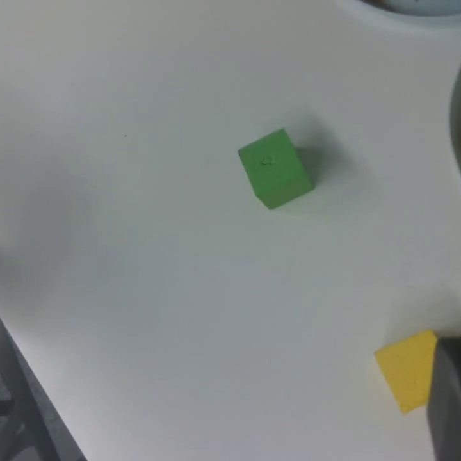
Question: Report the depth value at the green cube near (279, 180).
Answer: 370mm or so.

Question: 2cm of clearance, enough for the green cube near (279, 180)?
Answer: No.

